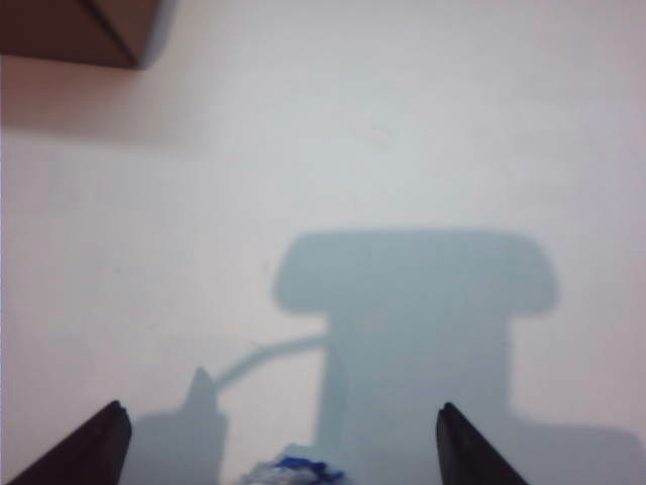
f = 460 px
Question: What distance separates pixel x=541, y=75 from the camera?
Answer: about 15.3 centimetres

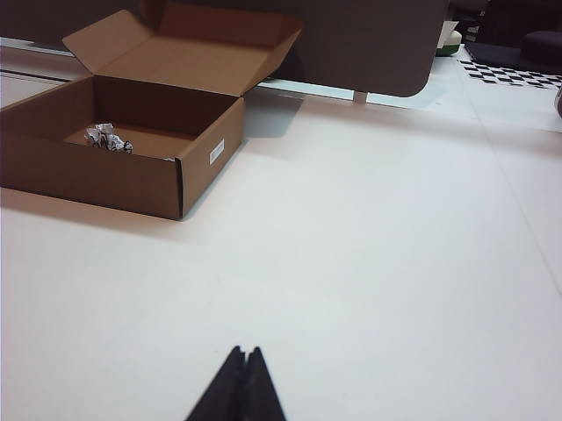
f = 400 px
Question: What distance separates pixel x=202, y=56 from the camera?
Answer: about 57.6 centimetres

